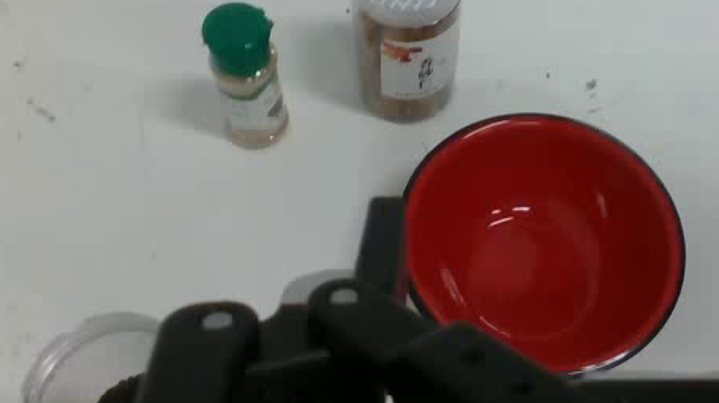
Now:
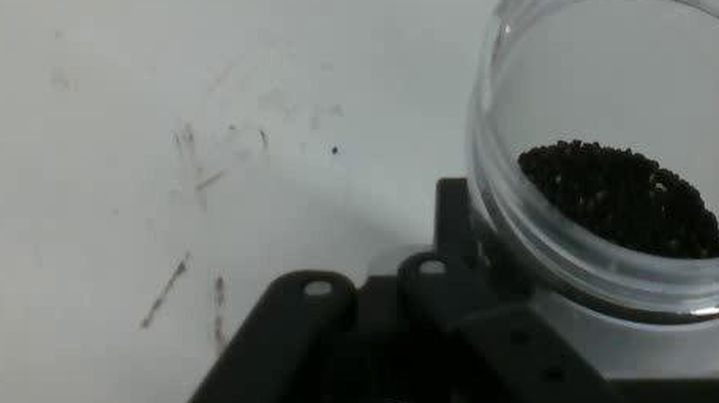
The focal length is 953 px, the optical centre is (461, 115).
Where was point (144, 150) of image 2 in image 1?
out of view
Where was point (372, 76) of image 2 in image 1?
[49, 302]
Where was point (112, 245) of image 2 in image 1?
out of view
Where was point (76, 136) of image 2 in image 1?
out of view
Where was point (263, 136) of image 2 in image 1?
out of view
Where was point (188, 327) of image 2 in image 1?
out of view
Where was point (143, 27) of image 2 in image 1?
out of view
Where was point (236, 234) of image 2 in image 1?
out of view
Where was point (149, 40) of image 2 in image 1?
out of view
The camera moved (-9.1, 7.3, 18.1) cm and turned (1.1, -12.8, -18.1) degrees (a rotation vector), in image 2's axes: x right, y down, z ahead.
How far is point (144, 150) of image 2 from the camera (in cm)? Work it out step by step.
In image 1: out of view, so can't triangulate
Depth ≈ 36.7 cm
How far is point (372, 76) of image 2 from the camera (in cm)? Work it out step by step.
In image 1: (49, 302)
Lens distortion: small
With the camera's turn undone = (49, 302) rotated by (-1.1, 12.8, 18.1) degrees = (242, 211)
Parallax in y = 211 − 76 = 135 px
Pixels from centre = 211 − 115 = 96 px
Depth = (focal length × move down − pixels from centre × move ahead) / parallax = (953 × 7.3 − 96 × 18.1) / 135 = (6956.9 − 1737.6) / 135 = 5219.3 / 135 = 38.7 cm
